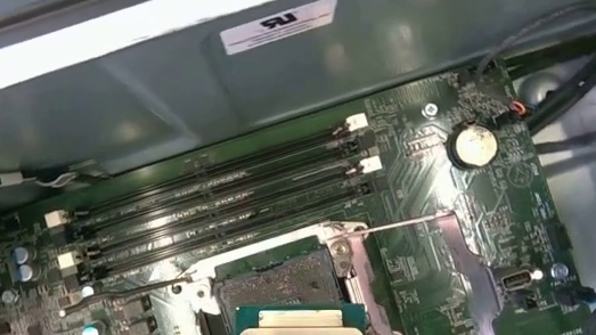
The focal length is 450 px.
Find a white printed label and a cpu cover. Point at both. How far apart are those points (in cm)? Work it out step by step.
White printed label: pixel (279, 24), depth: about 11.5 cm
Cpu cover: pixel (479, 271), depth: about 22.0 cm
Offset across the image: about 12.8 cm
Depth offset = 22.0 - 11.5 = 10.5 cm
Distance = sqrt(offset across the image^2 + depth offset^2) = sqrt(12.8^2 + 10.5^2) = 16.6 cm
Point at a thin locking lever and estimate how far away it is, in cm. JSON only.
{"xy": [413, 220], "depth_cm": 22.3}
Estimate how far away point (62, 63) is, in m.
0.08
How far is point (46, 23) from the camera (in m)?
0.08
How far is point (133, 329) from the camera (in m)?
0.22
